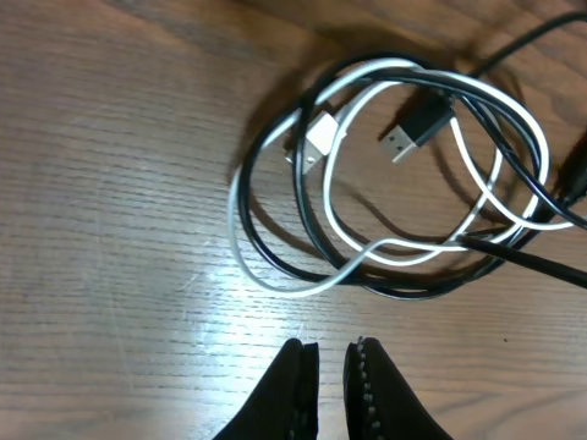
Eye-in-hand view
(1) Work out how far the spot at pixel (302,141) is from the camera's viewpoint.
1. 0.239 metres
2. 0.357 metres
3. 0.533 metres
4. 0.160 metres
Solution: 4
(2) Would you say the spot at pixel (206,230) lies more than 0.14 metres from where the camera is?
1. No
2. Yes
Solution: 2
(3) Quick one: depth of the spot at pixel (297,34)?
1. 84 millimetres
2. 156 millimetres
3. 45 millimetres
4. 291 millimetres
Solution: 2
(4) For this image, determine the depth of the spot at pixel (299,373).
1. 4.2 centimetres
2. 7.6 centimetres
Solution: 2
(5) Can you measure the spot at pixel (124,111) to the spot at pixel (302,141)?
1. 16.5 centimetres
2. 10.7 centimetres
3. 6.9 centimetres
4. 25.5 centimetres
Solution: 3
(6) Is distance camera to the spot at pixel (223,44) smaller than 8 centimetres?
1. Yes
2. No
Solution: 2
